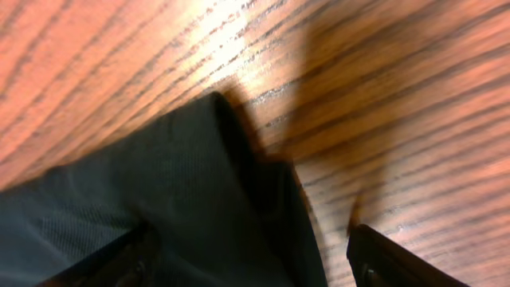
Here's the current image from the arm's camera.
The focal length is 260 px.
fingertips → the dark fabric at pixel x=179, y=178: 3.4 cm
